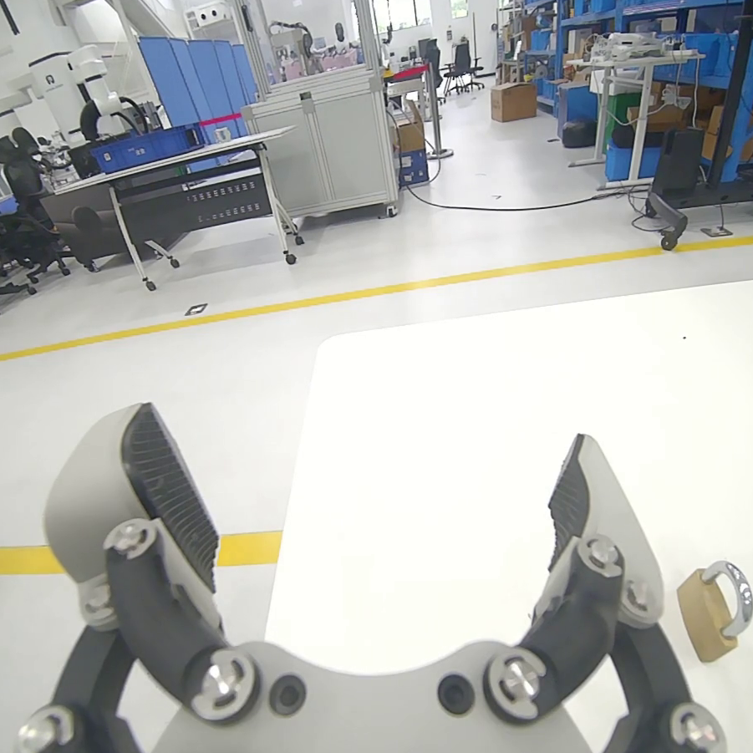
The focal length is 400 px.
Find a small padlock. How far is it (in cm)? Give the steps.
Position in the image: (711, 625)
Endpoints: (702, 569), (735, 647)
Size in pixels = sqrt((735 - 702)^2 + (647 - 569)^2) = 85 px
True size: about 4.3 cm
Distance = focal length * true size / size in pixels = 400 * 4.3 / 85 = 20.2 cm
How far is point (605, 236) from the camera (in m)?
2.082
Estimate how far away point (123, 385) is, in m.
1.819
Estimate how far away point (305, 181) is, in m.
2.611
